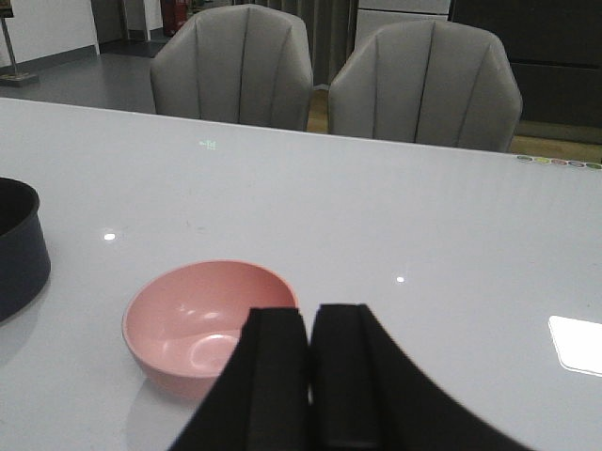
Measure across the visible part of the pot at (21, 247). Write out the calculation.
Actual span ≈ 12.2 cm
Opposite edges: (25, 183), (25, 306)
Apparent span = 306 - 183 = 123 px
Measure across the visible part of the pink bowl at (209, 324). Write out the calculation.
Actual span ≈ 12.9 cm
Opposite edges: (143, 371), (253, 265)
Apparent span = sqrt((253 - 143)^2 + (371 - 265)^2) = 153 px
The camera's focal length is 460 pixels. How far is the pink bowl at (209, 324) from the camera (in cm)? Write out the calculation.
Distance from the camera = focal length * actual span / apparent span = 460 * 12.9 / 153 = 38.8 cm
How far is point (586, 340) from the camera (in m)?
0.432
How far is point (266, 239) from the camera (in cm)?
56.3
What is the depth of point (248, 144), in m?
0.832
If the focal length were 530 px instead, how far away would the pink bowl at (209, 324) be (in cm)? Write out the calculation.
Distance from the camera = focal length * actual span / apparent span = 530 * 12.9 / 153 = 44.7 cm
